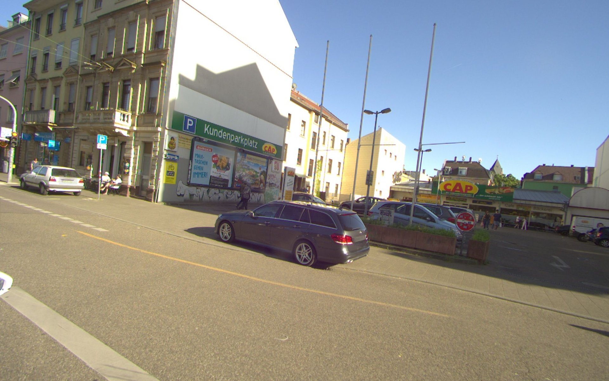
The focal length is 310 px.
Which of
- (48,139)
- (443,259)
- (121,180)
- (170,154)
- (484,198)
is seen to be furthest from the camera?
(484,198)

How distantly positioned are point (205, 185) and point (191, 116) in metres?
4.19

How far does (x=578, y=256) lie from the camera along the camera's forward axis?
16097mm

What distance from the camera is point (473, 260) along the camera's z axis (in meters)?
10.0

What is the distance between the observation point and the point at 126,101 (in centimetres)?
2003

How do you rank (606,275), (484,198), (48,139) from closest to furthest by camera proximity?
(606,275)
(48,139)
(484,198)

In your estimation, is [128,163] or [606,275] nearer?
[606,275]

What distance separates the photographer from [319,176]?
42715 millimetres

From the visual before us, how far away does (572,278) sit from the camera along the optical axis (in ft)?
32.3

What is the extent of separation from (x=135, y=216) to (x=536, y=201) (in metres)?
49.9

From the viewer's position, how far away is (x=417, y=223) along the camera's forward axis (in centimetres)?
1341

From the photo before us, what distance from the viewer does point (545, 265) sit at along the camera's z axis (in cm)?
1174

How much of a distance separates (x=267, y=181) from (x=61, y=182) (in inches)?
546

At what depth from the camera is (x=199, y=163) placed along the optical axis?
1981cm

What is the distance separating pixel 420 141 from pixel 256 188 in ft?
51.3

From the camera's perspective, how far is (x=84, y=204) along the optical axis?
560 inches

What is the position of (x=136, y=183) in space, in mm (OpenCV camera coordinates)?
(-10174, -919, 18778)

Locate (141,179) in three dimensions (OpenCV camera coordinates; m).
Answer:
(-9.86, -1.14, 18.81)

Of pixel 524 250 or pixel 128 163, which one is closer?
pixel 524 250

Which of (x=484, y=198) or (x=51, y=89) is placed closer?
(x=51, y=89)

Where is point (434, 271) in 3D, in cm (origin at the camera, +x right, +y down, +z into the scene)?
(360, 195, 879)

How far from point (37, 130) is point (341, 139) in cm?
3666

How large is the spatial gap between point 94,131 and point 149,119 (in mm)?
4390
